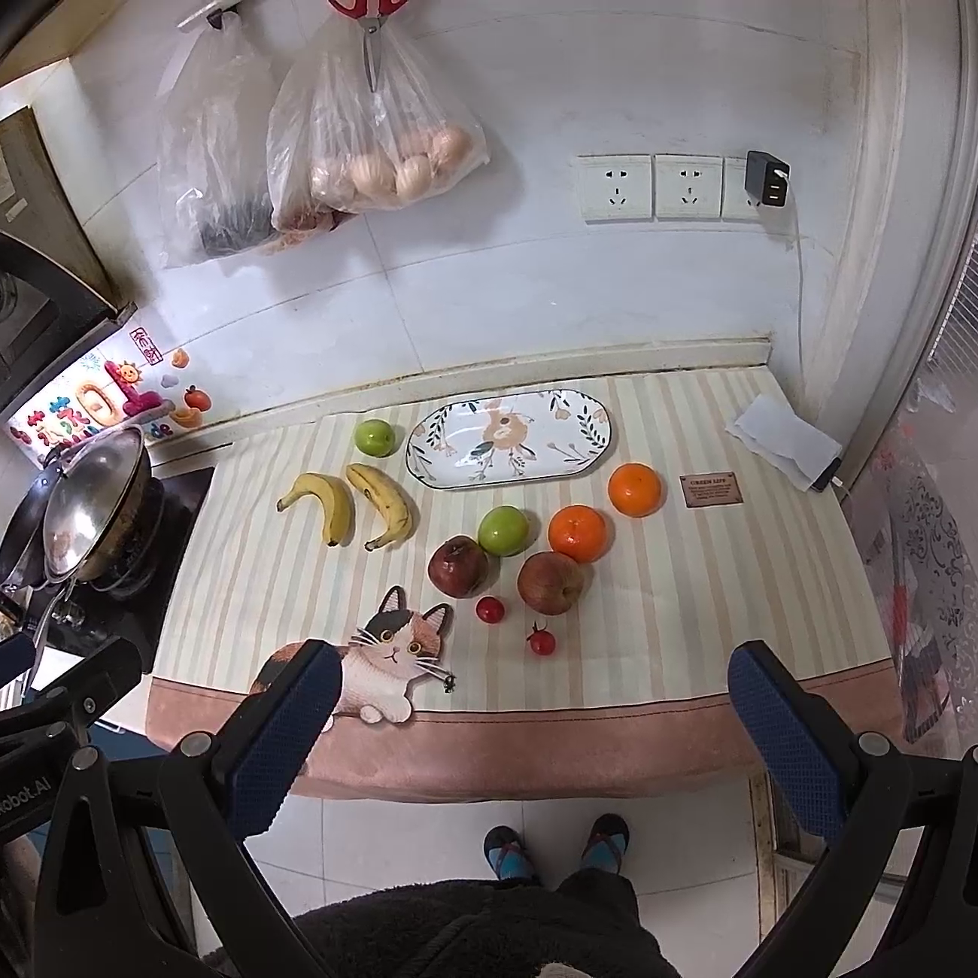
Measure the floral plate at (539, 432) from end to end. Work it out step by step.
True span: about 27.8 cm
Edges: (405, 450), (611, 427)
Span in the image = sqrt((611 - 405)^2 + (450 - 427)^2) = 207 px
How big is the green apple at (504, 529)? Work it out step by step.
True span: about 5.5 cm
Edges: (504, 505), (504, 556)
Span in the image = 556 - 505 = 51 px
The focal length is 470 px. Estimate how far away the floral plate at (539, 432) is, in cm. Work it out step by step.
Distance from the camera = focal length * true span / span in the image = 470 * 27.8 / 207 = 63.1 cm
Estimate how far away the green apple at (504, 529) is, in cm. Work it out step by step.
Distance from the camera = focal length * true span / span in the image = 470 * 5.5 / 51 = 50.7 cm
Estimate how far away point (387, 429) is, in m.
0.633
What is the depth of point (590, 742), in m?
0.404
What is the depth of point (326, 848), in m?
0.948
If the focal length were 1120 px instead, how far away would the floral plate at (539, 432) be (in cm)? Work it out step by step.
Distance from the camera = focal length * true span / span in the image = 1120 * 27.8 / 207 = 150.4 cm
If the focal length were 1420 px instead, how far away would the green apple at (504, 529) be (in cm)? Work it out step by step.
Distance from the camera = focal length * true span / span in the image = 1420 * 5.5 / 51 = 153.1 cm
